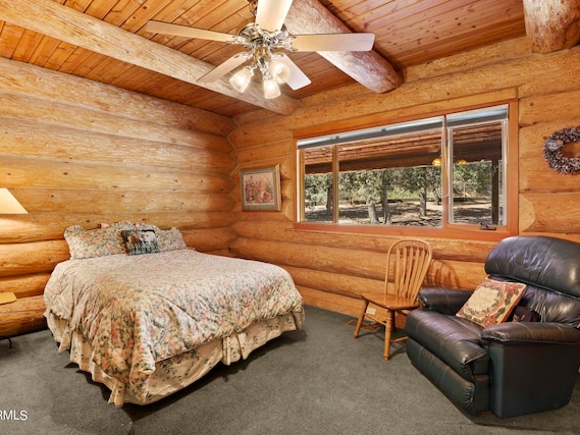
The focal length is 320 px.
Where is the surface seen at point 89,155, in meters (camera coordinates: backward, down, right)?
(-3.62, -0.72, -2.34)

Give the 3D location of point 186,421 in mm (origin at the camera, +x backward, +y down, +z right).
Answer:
(-1944, 1257, -644)

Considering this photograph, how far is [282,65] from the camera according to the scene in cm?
216

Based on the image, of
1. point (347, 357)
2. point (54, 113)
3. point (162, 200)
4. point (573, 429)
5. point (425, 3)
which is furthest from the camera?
point (162, 200)

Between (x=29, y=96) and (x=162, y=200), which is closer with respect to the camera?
(x=29, y=96)

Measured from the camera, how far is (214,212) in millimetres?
5027

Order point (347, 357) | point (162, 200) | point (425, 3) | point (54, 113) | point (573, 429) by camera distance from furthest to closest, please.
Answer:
point (162, 200) → point (54, 113) → point (347, 357) → point (425, 3) → point (573, 429)

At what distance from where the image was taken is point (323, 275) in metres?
4.11

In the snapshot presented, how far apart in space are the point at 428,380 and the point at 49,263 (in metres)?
3.79

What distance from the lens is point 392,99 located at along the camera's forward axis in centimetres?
352

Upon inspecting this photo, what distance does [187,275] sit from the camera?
8.33ft

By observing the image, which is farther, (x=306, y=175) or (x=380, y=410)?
(x=306, y=175)

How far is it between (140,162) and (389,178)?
3179mm

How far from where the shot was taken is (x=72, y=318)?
2469mm

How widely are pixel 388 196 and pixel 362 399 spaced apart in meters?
2.39

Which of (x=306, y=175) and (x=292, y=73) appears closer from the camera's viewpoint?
(x=292, y=73)

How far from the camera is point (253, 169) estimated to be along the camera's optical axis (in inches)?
193

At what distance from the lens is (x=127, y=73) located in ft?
11.3

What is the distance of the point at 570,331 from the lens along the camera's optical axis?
198 centimetres

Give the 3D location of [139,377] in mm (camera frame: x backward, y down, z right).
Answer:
(-1887, 962, -910)

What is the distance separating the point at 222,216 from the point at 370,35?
380 centimetres

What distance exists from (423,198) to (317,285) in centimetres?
169

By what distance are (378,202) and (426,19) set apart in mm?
1975
